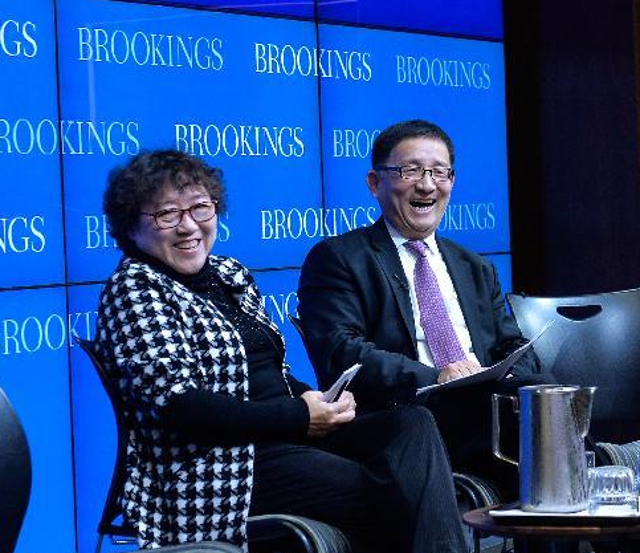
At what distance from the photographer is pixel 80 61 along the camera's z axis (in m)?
4.43

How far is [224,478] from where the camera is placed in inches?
132

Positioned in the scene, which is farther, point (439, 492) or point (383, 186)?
point (383, 186)

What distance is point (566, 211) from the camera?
6.20m

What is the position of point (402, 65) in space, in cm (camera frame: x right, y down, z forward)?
(28, -73, 563)

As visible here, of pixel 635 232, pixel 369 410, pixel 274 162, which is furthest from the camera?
pixel 635 232

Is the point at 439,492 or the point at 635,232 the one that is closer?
the point at 439,492

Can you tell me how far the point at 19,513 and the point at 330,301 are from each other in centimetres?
119

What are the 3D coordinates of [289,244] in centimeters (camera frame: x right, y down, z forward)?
(-10, -10, 512)

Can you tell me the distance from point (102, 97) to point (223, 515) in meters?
1.57

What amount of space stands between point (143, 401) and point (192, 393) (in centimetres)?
11

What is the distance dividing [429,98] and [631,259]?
100 cm

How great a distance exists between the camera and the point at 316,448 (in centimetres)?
357

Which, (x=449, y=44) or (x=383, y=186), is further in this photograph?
(x=449, y=44)

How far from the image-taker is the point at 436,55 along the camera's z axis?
5.81 m

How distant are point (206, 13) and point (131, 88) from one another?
397mm

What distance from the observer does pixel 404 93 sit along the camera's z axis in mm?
5639

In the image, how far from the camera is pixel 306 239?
5191 millimetres

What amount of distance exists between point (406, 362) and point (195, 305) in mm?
638

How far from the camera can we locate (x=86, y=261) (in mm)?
4441

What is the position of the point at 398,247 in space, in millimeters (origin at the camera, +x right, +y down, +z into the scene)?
(201, -75, 4204)

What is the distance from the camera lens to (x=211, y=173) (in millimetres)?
3633

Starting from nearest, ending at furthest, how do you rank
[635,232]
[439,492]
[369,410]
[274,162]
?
[439,492]
[369,410]
[274,162]
[635,232]
